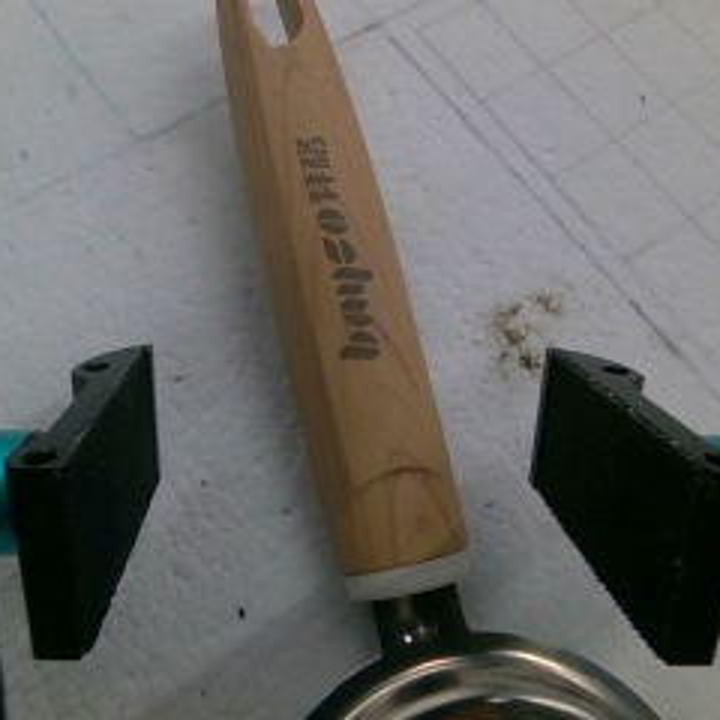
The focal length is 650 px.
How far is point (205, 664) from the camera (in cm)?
10.5
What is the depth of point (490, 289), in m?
0.132
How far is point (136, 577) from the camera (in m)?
0.109
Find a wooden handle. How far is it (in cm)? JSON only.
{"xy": [334, 277], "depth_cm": 10.7}
